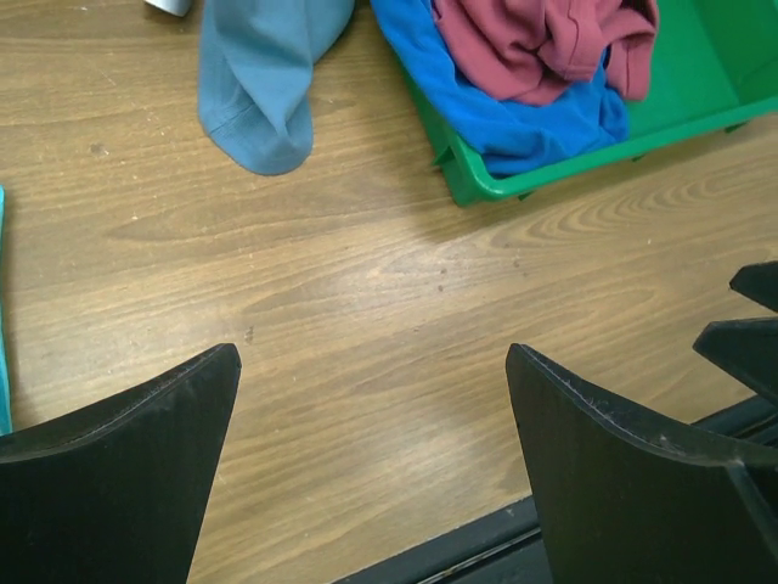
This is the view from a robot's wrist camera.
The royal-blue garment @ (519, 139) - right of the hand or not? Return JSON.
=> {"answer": true}
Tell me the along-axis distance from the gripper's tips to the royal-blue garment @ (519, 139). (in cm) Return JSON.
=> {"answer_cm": 19.8}
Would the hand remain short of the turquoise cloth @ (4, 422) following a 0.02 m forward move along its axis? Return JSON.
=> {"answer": true}
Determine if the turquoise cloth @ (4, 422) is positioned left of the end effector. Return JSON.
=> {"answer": true}
